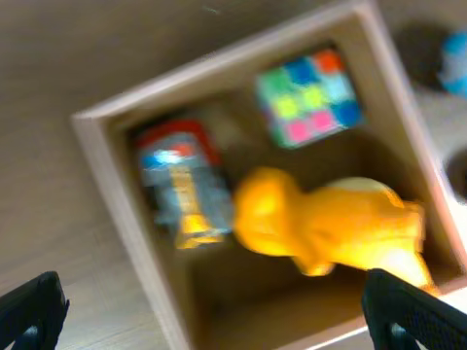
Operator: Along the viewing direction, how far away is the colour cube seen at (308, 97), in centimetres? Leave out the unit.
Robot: 22.8
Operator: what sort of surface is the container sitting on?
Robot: a brownish, wood-like surface
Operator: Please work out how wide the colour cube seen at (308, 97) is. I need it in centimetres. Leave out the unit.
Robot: 6.3
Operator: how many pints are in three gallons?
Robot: there are 24 pints in three gallons.
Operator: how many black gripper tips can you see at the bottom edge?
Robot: two
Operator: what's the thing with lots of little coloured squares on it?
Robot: cube
